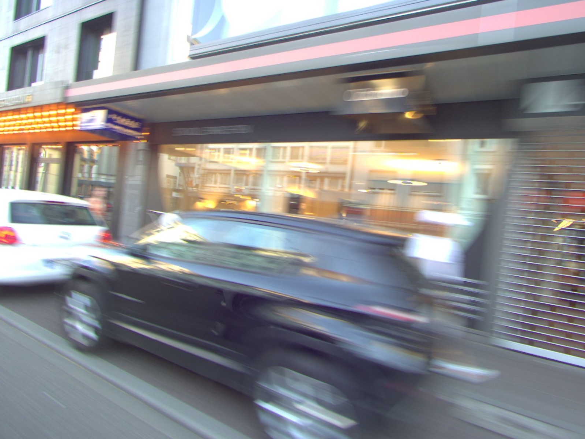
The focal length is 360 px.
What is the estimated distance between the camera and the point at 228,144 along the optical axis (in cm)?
817

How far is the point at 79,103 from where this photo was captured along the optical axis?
27.4ft

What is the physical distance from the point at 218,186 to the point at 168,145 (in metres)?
2.85

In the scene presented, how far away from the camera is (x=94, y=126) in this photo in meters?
8.42

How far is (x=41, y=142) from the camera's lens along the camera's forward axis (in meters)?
12.9

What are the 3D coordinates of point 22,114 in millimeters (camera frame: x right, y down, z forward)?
(-7655, -2862, 10419)

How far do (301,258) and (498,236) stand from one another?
12.8ft

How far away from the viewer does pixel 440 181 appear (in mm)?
10412

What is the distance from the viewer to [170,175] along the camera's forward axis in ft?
34.1

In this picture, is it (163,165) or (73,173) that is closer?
(163,165)

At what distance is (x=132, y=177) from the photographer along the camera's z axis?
32.5 feet

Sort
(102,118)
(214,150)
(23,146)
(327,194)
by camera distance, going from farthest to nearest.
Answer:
(327,194) > (23,146) > (214,150) > (102,118)

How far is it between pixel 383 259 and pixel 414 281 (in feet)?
1.12

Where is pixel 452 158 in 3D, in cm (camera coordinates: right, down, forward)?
(324, -119, 731)

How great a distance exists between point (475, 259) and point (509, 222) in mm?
673

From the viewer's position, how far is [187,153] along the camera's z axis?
10.8 meters

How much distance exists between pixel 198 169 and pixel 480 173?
818 centimetres

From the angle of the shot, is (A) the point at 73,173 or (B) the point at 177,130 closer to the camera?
(B) the point at 177,130

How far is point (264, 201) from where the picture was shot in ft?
25.2

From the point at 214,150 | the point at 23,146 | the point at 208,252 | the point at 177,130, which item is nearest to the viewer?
the point at 208,252

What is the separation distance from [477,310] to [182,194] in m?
8.43

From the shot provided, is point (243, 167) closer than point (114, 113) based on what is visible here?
No

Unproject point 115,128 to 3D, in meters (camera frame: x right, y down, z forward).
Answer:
(-4.12, -2.04, 8.52)
